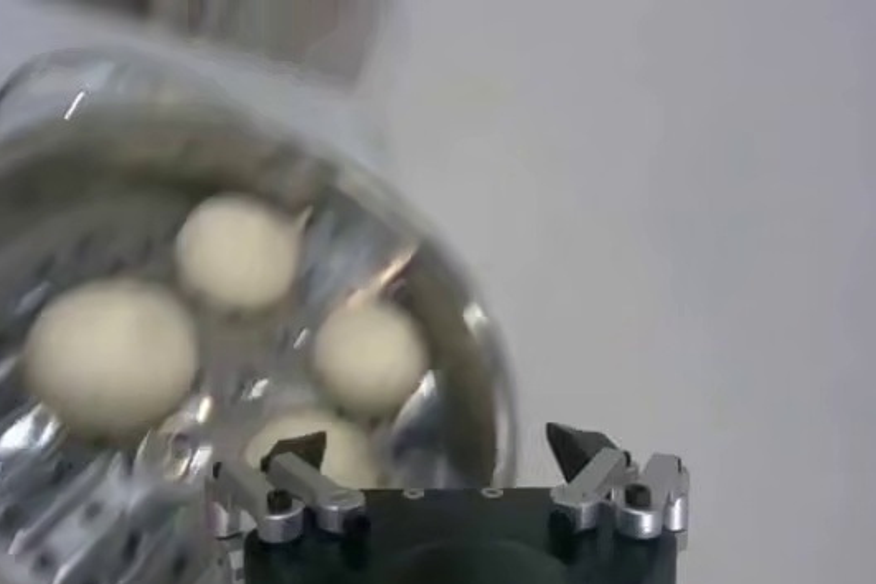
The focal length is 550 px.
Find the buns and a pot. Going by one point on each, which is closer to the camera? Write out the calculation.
Buns: at (111, 353), depth: about 25.3 cm
Pot: at (197, 363), depth: about 29.8 cm
Comparison: 25.3 < 29.8
Closer to the camera: buns
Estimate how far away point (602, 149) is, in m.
0.540
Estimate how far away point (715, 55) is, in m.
0.466
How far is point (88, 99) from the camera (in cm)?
57.4
